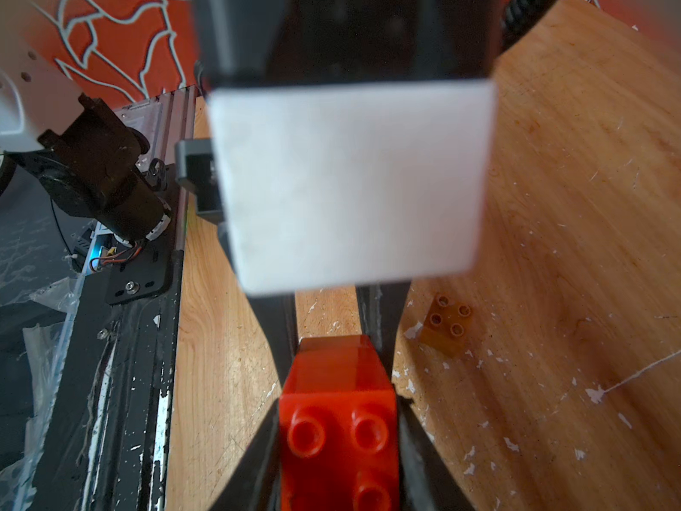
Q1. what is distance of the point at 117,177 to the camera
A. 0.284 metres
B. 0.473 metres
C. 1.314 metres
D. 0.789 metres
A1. A. 0.284 metres

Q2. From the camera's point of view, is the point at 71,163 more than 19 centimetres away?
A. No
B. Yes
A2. B. Yes

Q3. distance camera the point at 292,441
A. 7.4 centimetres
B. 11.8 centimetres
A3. A. 7.4 centimetres

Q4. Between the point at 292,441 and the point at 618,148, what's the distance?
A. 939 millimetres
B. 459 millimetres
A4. B. 459 millimetres

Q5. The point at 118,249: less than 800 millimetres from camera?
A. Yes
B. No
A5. A. Yes

